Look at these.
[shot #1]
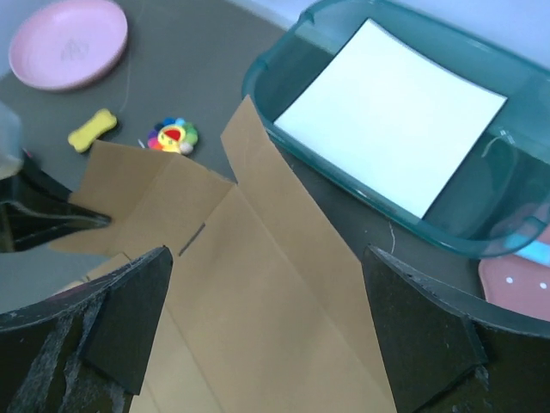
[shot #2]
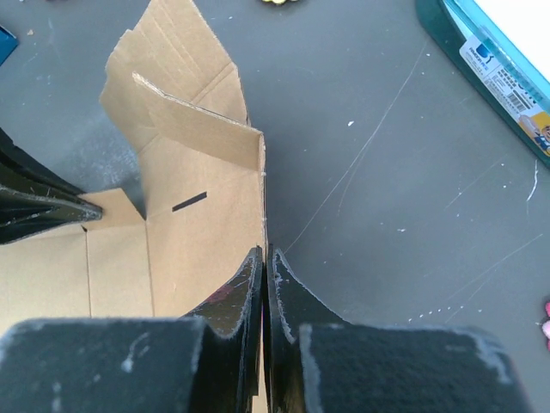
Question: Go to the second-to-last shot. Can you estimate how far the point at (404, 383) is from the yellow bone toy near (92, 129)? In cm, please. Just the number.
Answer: 51.7

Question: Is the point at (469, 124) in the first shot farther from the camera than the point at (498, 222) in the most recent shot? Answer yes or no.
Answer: Yes

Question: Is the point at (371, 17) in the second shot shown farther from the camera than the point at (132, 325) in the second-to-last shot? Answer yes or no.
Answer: Yes

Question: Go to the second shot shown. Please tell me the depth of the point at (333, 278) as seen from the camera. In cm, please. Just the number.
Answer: 31.0

